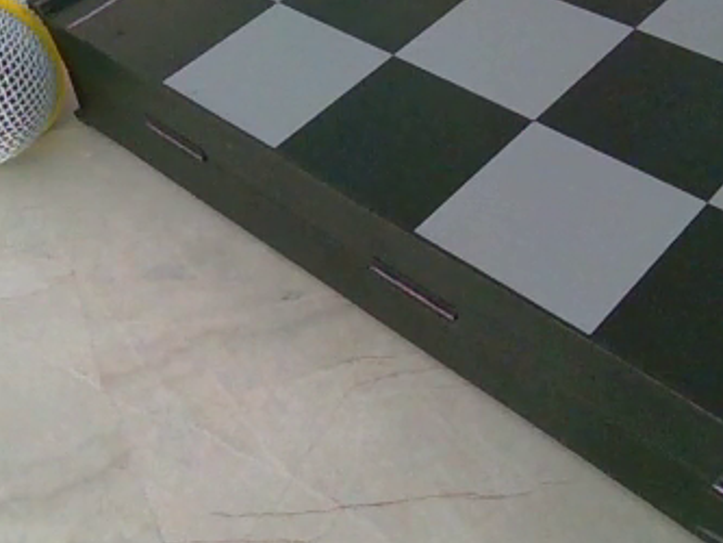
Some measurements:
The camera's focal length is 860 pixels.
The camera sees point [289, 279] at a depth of two hundred seventeen millimetres.
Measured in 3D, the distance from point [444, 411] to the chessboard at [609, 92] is seventy-nine millimetres.
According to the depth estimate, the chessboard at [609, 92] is one hundred ninety millimetres from the camera.
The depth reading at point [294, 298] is two hundred thirteen millimetres.
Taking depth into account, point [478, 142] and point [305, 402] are sixty-nine millimetres apart.
